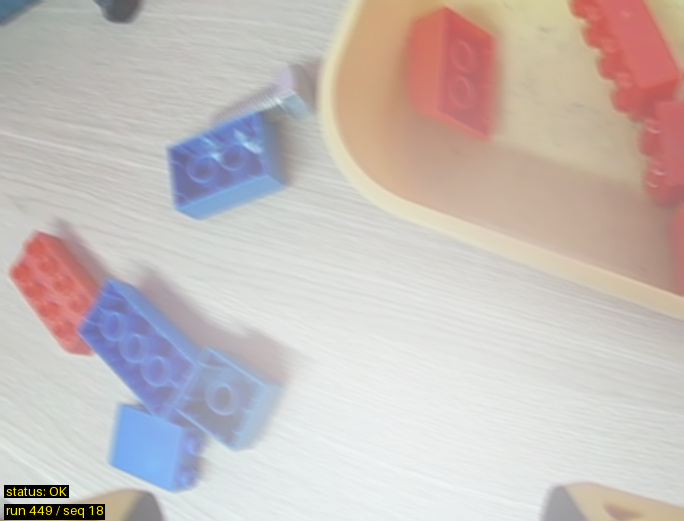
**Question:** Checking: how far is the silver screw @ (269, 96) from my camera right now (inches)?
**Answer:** 10.9 in.

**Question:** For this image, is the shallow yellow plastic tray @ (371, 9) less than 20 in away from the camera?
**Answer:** Yes.

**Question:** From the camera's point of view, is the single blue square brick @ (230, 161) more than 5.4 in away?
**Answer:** Yes.

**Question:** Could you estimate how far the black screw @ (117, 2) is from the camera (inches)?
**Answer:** 12.8 in.

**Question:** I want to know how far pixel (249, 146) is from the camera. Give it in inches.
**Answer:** 10.9 in.

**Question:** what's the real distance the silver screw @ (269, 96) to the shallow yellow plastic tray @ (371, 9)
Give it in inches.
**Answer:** 2.9 in.

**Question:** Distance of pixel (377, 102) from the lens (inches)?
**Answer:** 9.4 in.

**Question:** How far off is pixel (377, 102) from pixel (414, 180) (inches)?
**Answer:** 1.5 in.

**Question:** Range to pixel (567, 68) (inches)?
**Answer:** 9.7 in.

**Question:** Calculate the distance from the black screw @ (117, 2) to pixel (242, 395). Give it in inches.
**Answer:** 9.1 in.

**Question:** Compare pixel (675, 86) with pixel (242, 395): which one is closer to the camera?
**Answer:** Pixel (675, 86).

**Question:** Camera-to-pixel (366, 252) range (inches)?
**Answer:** 10.5 in.

